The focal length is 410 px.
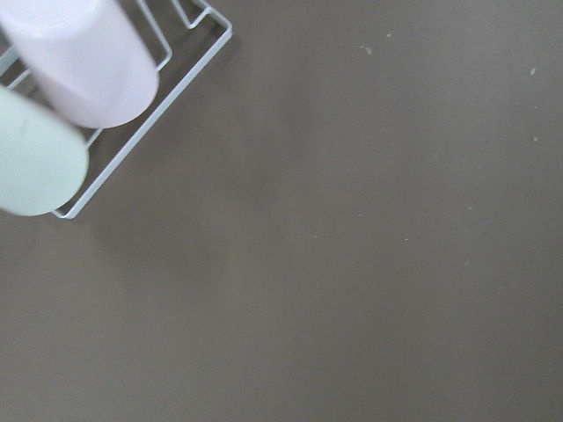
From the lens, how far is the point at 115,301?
352mm

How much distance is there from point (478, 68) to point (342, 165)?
6.53 inches

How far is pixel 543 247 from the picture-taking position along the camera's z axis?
1.265 ft

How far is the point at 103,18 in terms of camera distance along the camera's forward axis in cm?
22.1

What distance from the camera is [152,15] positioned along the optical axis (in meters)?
0.370

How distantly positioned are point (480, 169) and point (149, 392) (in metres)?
0.360

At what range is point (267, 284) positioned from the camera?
0.363 metres

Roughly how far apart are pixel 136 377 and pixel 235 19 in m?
0.331

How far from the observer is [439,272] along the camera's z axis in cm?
37.5

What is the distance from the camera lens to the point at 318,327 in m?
0.363

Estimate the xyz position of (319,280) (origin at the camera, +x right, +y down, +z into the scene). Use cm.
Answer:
(3.4, 6.1, 36.7)

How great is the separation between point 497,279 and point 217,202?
0.876 feet

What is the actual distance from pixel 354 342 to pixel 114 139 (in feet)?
0.914

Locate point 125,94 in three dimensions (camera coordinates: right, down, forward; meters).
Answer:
(-0.099, -0.076, 0.260)

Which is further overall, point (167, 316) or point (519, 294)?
point (519, 294)

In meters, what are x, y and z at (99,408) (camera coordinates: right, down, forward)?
(-0.153, 0.164, 0.344)

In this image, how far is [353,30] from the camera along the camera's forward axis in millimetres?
387

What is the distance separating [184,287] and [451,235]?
0.248 m

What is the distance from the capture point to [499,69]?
0.396 meters

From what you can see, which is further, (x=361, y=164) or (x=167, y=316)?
(x=361, y=164)
